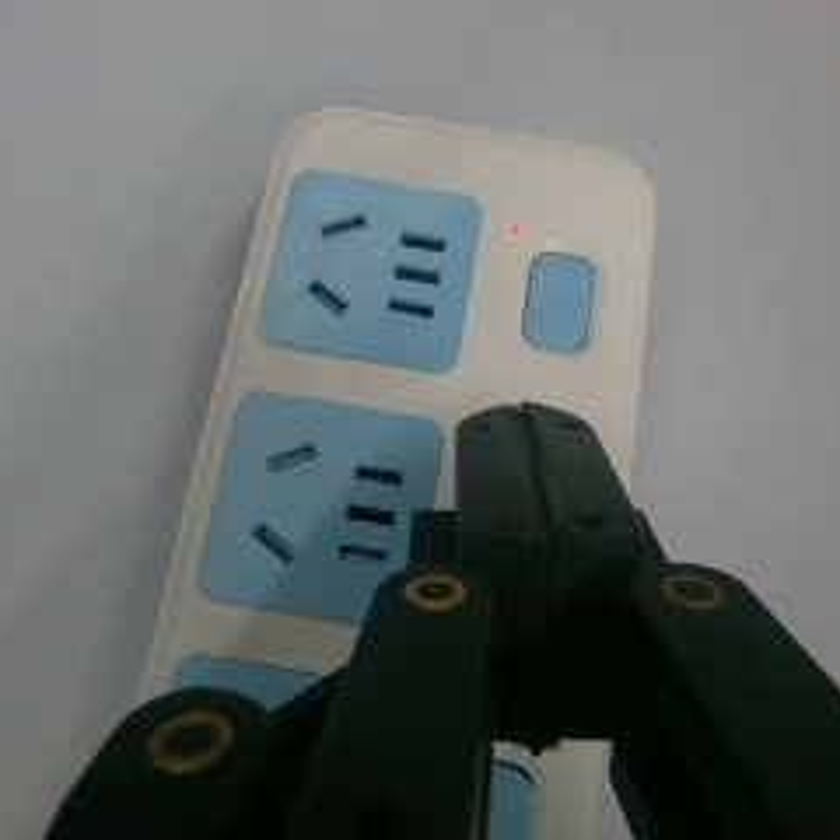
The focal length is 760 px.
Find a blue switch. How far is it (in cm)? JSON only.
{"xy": [558, 302], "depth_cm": 13.4}
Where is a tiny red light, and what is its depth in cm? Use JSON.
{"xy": [547, 243], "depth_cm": 13.6}
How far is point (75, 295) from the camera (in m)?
0.160
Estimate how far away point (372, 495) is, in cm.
12.4
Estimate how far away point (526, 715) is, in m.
0.080
